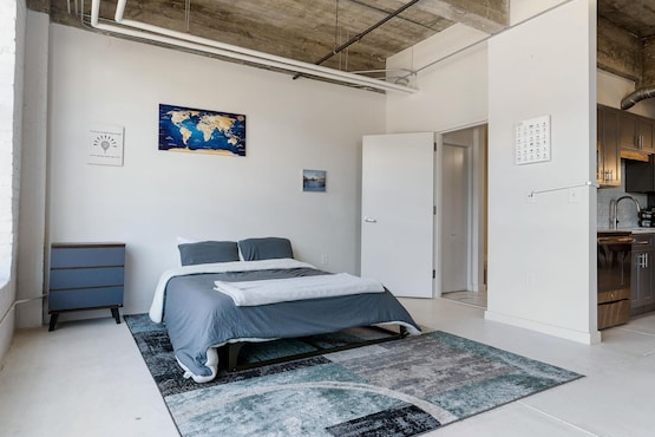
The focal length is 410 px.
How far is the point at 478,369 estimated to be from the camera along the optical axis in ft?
9.38

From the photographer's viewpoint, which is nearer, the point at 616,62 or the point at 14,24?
the point at 14,24

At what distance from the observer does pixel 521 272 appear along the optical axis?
4.07 meters

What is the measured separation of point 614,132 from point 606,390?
11.6ft

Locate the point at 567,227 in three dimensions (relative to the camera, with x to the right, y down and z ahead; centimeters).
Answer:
(211, 8, 371)

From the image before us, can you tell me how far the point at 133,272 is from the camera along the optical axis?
4378mm

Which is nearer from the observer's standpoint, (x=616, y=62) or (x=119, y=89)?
(x=119, y=89)

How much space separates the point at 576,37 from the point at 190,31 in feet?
12.9

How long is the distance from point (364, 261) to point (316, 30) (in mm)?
3110

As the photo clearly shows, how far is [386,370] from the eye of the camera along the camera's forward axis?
281 centimetres

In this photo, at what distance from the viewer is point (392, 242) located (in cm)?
564

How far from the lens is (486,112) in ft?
16.0

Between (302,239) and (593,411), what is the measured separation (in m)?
3.75

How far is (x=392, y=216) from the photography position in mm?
5642

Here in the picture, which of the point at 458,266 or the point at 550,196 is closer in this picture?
the point at 550,196

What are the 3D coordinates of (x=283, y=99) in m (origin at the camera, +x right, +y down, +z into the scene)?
(-0.57, -1.55, 5.33)

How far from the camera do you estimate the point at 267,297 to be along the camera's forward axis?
9.64 feet

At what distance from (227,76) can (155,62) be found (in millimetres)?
825

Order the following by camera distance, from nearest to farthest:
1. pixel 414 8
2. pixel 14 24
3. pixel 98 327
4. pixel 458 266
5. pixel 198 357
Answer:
1. pixel 198 357
2. pixel 14 24
3. pixel 98 327
4. pixel 414 8
5. pixel 458 266

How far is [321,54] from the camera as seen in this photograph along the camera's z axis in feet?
18.6

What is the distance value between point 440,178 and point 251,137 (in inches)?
101

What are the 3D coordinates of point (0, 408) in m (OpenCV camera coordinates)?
(-1.72, 1.00, 2.13)

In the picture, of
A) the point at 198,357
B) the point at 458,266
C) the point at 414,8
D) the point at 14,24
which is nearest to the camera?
the point at 198,357
